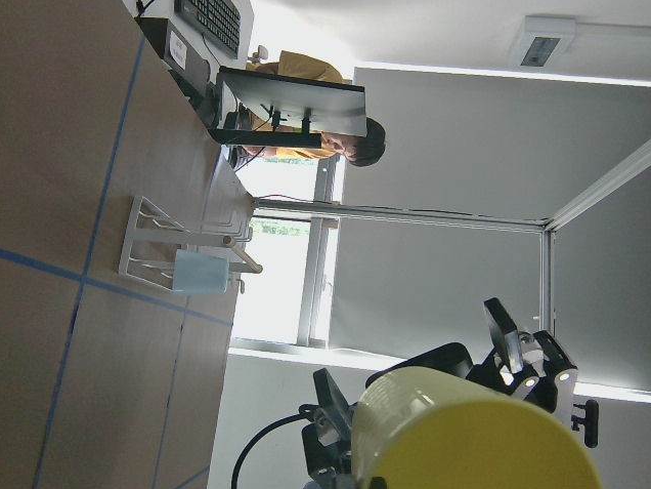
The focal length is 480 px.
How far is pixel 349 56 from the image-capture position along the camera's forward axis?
284.2cm

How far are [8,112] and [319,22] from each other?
232.8 centimetres

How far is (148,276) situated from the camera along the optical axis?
86.2cm

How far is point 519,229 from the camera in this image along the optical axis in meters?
1.458

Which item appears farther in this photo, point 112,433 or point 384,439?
point 112,433

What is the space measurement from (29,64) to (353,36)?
2381 millimetres

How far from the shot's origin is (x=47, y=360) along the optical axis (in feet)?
1.982

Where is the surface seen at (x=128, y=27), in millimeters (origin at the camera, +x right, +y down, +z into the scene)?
(-297, -327, 717)

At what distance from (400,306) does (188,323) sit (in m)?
1.691

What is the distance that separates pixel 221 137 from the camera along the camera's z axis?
127.5 centimetres

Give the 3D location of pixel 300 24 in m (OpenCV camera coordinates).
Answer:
(-0.137, -1.198, 2.597)

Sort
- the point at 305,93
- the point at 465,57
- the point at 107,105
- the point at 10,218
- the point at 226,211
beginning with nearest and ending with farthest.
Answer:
the point at 10,218 → the point at 107,105 → the point at 305,93 → the point at 226,211 → the point at 465,57

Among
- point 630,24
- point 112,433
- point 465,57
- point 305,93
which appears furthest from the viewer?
point 465,57

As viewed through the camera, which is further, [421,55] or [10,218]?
[421,55]

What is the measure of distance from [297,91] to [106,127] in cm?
49.0

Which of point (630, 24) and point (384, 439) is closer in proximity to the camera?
point (384, 439)

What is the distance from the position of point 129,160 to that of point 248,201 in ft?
2.353

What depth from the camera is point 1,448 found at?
1.756ft

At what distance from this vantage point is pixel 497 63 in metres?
2.730

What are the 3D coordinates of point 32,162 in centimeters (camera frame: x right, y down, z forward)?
(-33.6, -9.4, 54.5)

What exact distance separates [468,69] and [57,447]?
2.822 meters

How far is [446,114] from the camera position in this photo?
2.782 metres

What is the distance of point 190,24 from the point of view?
1168 millimetres
